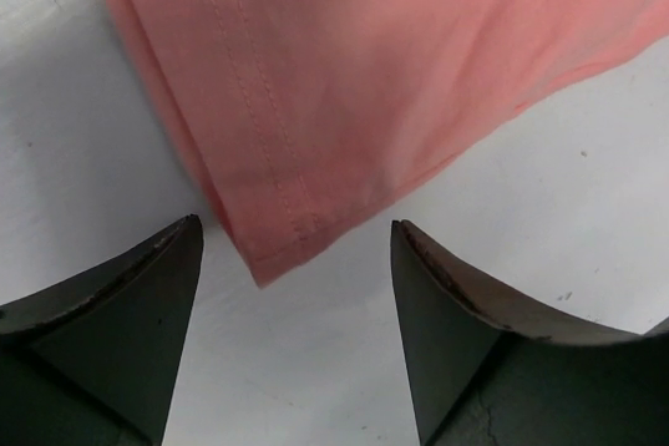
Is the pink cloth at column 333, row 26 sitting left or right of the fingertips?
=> Right.
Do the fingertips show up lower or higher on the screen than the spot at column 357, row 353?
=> Higher.
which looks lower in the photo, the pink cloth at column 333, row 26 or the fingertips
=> The fingertips.
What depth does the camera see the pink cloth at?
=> Approximately 13.7 centimeters.
